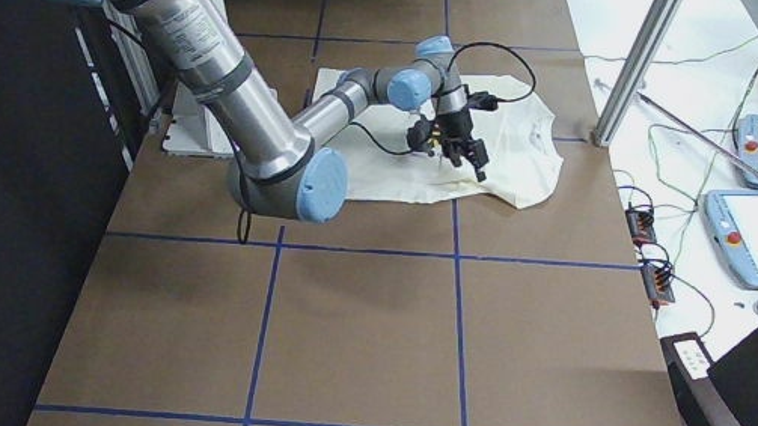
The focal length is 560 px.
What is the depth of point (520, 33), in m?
1.722
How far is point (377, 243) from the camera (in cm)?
125.8
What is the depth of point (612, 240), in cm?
126.2
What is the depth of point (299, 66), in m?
1.632
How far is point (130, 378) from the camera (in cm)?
106.6
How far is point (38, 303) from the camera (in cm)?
110.5
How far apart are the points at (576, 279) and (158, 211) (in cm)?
95.6
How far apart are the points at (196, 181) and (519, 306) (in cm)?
81.3
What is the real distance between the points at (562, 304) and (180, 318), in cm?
79.7
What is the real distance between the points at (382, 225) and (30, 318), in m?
0.750
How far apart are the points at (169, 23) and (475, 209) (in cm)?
85.1
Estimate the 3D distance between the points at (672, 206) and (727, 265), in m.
0.206
